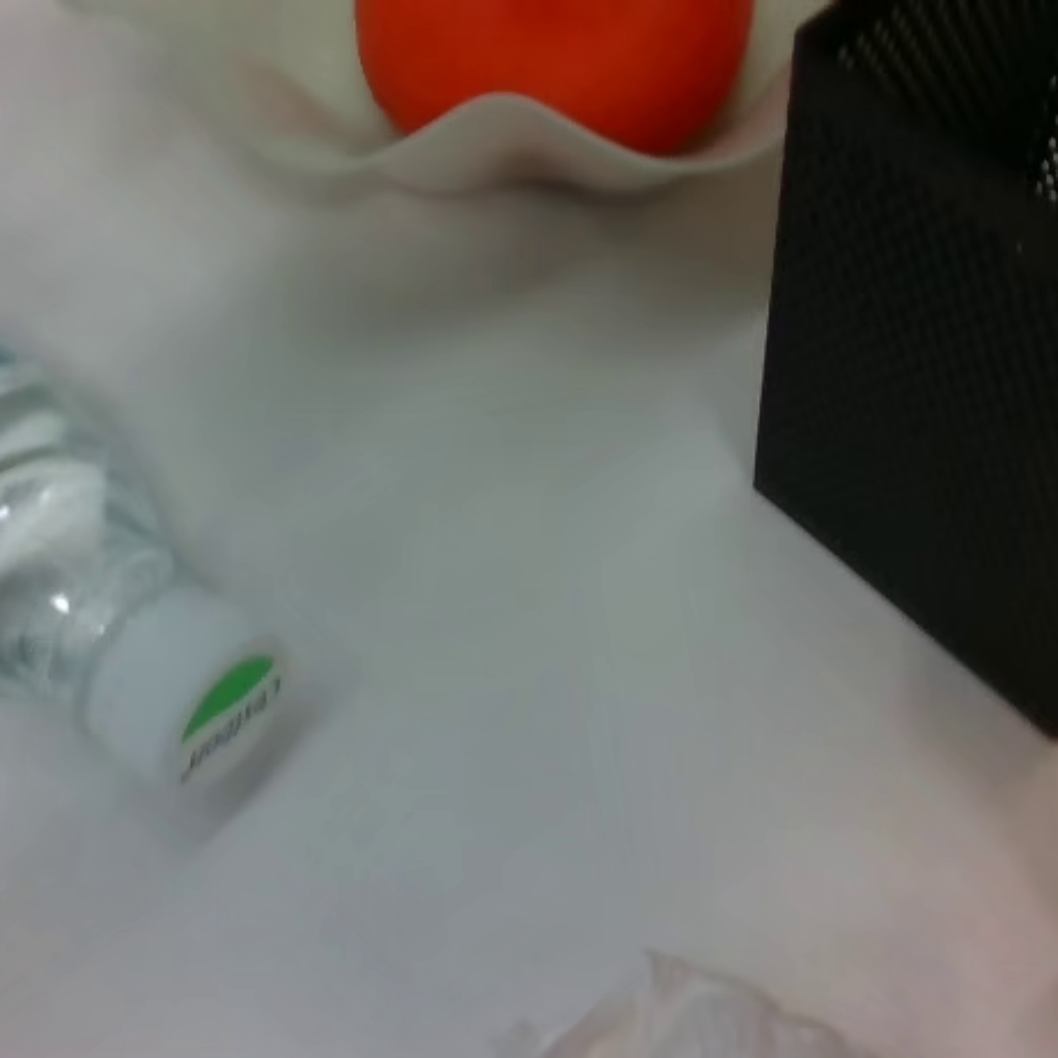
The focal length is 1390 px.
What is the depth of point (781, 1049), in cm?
22.4
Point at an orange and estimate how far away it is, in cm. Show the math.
Pixel: (641, 69)
Edges: (368, 78), (733, 78)
Size in pixels = 733 − 368 = 365 px
Real size ≈ 7.7 cm
Depth = focal length × real size / size in pixels = 1390 × 7.7 / 365 = 29.3 cm
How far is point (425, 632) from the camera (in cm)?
26.6
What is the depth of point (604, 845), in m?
0.243
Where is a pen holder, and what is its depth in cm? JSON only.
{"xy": [958, 430], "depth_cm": 20.0}
